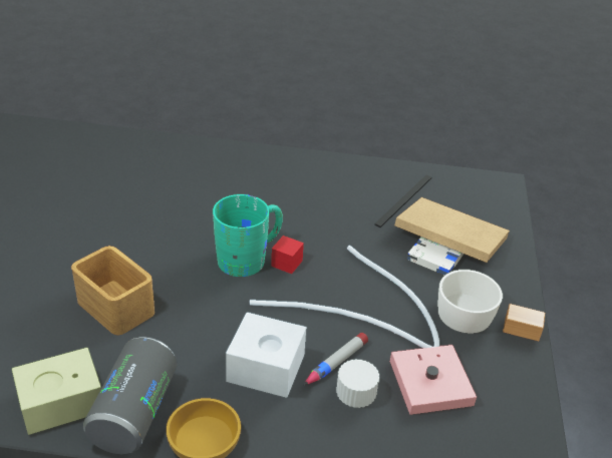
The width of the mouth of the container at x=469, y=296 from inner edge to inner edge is 3.1 inches.
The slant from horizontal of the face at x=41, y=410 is 89°.
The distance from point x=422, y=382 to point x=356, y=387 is 3.4 inches.
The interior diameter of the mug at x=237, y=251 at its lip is 2.8 inches.
